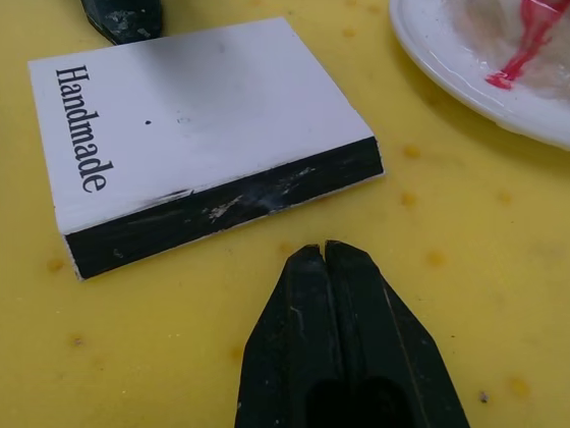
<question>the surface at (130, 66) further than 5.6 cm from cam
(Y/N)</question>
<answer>Y</answer>
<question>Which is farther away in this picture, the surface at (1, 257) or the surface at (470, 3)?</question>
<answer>surface at (470, 3)</answer>
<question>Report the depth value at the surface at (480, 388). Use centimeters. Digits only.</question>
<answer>8.6</answer>
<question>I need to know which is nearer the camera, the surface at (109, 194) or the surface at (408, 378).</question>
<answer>surface at (408, 378)</answer>
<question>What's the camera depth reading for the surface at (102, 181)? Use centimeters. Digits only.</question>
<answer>10.0</answer>
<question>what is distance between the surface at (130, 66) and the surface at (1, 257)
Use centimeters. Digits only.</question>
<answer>6.7</answer>
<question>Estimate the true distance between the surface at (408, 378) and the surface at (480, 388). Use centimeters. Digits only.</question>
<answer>3.8</answer>
